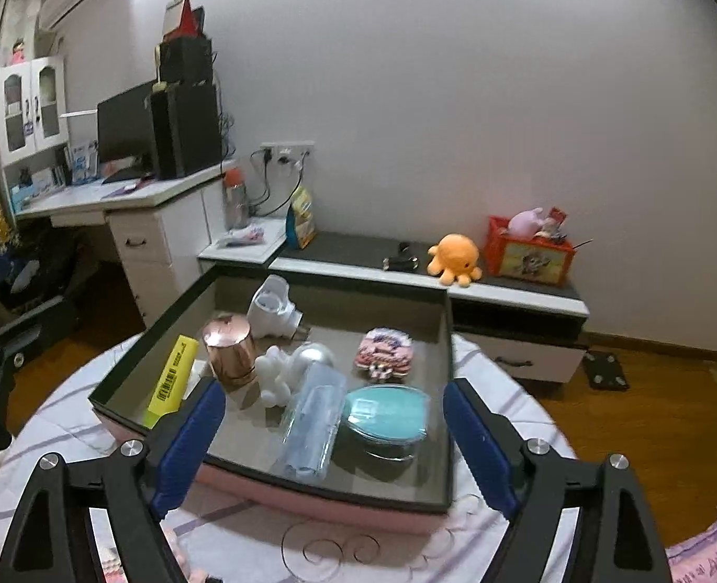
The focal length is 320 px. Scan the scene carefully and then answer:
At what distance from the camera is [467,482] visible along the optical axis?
206mm

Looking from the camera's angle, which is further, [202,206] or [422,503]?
[202,206]

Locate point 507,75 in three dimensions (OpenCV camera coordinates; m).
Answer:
(0.568, -0.791, 0.900)

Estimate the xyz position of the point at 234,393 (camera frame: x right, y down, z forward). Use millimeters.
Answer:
(-113, 94, 272)

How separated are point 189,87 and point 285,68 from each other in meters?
0.384

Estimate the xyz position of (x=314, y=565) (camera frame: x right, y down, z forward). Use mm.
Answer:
(-24, 177, 151)

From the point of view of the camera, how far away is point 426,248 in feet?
4.150

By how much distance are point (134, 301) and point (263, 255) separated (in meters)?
1.080

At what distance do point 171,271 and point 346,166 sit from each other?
0.775 metres

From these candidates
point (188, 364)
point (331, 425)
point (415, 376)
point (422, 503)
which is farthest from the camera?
point (415, 376)

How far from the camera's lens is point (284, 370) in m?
0.244

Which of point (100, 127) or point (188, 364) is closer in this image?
point (188, 364)

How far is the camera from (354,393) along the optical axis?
243 millimetres

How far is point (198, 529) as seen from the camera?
161 mm

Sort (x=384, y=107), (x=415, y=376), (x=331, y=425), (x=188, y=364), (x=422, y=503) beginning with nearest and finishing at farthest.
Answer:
(x=422, y=503)
(x=331, y=425)
(x=188, y=364)
(x=415, y=376)
(x=384, y=107)

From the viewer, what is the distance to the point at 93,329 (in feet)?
4.343

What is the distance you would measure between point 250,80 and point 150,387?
1297 millimetres

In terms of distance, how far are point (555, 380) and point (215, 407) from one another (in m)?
1.317

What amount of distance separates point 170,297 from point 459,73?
136.2 centimetres

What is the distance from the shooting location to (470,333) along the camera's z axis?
1.039 meters

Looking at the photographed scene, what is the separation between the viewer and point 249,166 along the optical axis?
128.4cm

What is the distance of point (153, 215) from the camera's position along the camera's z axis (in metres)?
0.880

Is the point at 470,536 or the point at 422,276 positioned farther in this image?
the point at 422,276
